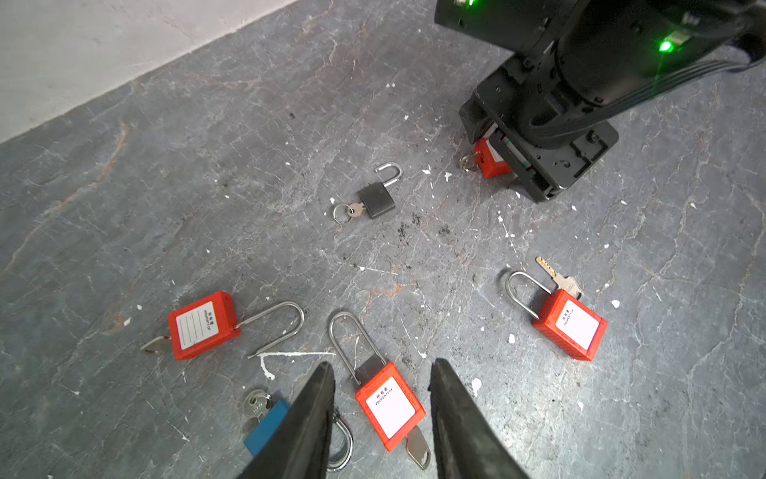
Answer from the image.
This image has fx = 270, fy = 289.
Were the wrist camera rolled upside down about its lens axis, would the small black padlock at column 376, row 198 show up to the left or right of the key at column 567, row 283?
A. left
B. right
B

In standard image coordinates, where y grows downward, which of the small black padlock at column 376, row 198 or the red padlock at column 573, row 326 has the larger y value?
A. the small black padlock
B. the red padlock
B

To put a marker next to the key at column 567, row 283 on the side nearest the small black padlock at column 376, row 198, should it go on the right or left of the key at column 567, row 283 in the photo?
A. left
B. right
A

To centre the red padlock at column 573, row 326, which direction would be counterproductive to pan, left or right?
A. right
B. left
B

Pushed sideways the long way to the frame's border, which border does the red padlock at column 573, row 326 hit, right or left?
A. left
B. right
A

